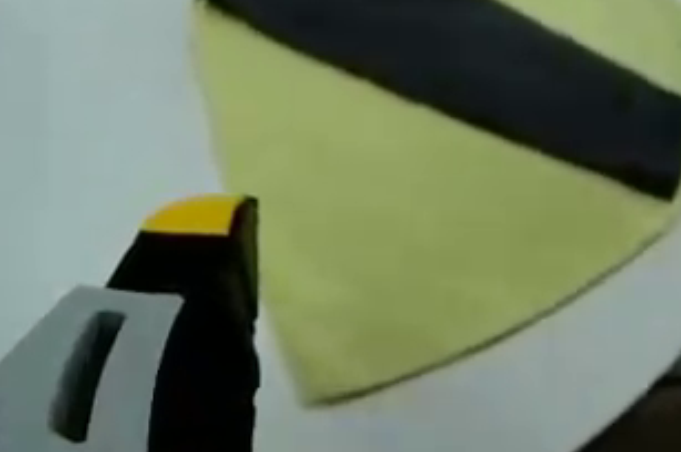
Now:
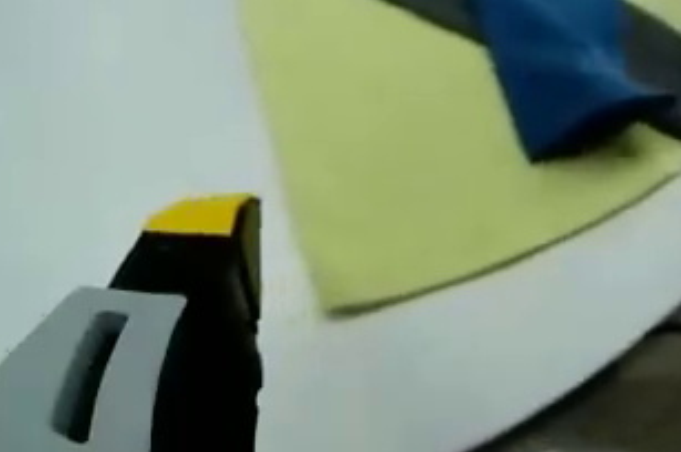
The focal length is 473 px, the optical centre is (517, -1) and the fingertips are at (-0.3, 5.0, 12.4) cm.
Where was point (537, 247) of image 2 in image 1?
[524, 322]
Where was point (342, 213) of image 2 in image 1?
[318, 297]
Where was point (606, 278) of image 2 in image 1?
[596, 344]
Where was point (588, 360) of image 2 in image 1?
[586, 425]
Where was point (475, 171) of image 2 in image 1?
[454, 244]
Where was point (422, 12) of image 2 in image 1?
[387, 83]
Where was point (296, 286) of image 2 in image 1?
[277, 373]
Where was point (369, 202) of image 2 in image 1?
[345, 285]
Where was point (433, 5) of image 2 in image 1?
[399, 74]
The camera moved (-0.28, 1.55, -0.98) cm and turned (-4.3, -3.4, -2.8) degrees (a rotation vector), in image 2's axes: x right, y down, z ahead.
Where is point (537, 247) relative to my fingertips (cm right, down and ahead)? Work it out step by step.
In image 1: (524, 322)
Lens distortion: too large to triangulate
Estimated depth: about 18.3 cm
Right of the camera: about 0.9 cm
Down from the camera: about 10.6 cm
From the fingertips = (right, down, depth) - fingertips = (0.9, 10.6, 18.3) - (-0.3, 5.0, 12.4) = (1.2, 5.6, 5.9) cm
Would closing now pinch that exact spot? no
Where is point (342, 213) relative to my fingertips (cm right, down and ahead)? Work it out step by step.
In image 1: (318, 297)
Lens distortion: too large to triangulate
Estimated depth: about 17.1 cm
Right of the camera: about -7.2 cm
Down from the camera: about 8.8 cm
From the fingertips = (right, down, depth) - fingertips = (-7.2, 8.8, 17.1) - (-0.3, 5.0, 12.4) = (-6.9, 3.8, 4.7) cm
Would closing now pinch that exact spot? no
